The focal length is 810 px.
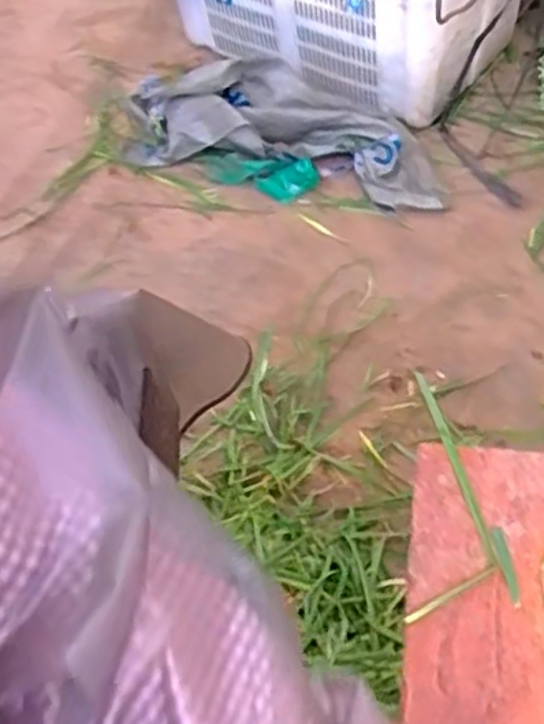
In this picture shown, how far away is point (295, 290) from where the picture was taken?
124.6 centimetres

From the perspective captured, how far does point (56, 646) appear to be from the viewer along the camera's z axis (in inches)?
12.29

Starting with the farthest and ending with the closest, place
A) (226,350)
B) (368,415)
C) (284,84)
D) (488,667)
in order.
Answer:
(284,84), (368,415), (226,350), (488,667)

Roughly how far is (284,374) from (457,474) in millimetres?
598

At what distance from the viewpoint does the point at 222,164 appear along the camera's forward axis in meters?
1.40

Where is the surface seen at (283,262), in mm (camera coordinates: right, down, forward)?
(18, -156, 1262)

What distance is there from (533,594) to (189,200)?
1.01 m

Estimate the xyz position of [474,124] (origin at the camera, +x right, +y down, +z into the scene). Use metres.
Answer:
(0.375, -0.439, 1.437)

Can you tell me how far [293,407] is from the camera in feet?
3.65

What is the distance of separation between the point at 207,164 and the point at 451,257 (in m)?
0.45

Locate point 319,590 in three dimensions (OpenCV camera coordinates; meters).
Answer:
(0.051, 0.232, 0.868)

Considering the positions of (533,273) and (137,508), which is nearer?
(137,508)

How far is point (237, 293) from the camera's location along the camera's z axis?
124.8cm

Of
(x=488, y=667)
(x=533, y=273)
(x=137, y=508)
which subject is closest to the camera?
(x=137, y=508)

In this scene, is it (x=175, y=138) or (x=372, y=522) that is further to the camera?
(x=175, y=138)

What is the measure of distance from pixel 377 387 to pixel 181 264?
39.9 centimetres

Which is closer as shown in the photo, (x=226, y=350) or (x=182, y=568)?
(x=182, y=568)

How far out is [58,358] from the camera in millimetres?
327

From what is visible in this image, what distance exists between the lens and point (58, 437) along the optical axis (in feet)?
1.09

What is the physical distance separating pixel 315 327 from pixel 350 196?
0.929 ft

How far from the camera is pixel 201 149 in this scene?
4.585 ft

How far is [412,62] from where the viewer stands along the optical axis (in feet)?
4.32

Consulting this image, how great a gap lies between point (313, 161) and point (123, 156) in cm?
34.8
